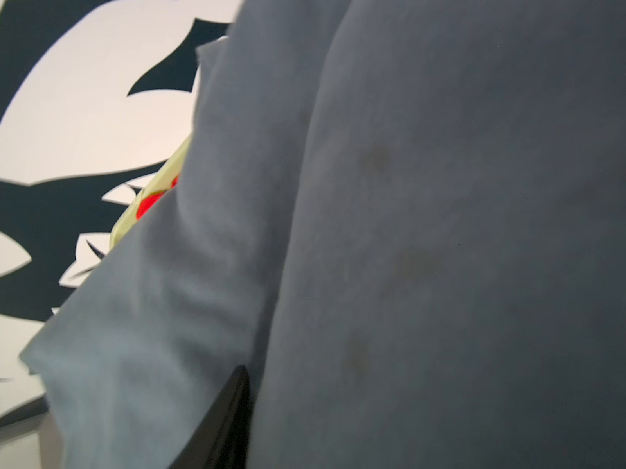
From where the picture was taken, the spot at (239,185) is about 10.2 centimetres away.
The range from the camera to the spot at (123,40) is 21.7 centimetres.
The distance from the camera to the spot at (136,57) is 23.0 centimetres.
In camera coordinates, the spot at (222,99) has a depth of 10.5 centimetres.
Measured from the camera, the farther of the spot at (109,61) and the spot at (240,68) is the spot at (109,61).
